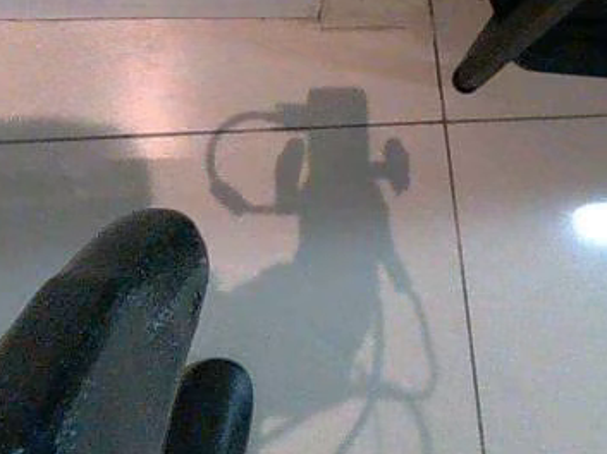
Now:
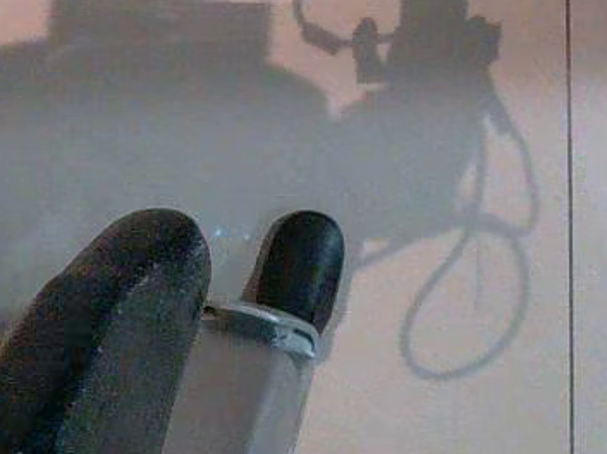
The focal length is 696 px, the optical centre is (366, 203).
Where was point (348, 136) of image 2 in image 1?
[252, 282]
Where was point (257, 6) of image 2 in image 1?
[161, 162]
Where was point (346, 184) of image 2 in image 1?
[252, 330]
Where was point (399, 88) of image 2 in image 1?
[299, 233]
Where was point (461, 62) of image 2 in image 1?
[356, 207]
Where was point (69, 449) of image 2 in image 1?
on the gripper
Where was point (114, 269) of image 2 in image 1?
on the gripper
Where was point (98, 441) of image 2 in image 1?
on the gripper
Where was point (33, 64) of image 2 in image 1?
out of view
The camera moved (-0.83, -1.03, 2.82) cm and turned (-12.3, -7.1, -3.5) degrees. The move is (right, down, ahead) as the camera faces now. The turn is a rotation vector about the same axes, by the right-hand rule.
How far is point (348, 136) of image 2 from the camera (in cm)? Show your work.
Match in image 1: (252, 282)
Lens distortion: small
Without the rotation = (252, 282) rotated by (12.3, 7.1, 3.5) degrees = (340, 127)
Parallax in y = 127 − 136 = -9 px, too small to triangulate
Depth by eye ≈ 63.5 cm
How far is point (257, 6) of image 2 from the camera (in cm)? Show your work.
Match in image 1: (161, 162)
Lens distortion: small
Without the rotation = (161, 162) rotated by (12.3, 7.1, 3.5) degrees = (254, 1)
Parallax in y = 1 − 6 = -5 px, too small to triangulate
Depth by eye ≈ 62.1 cm
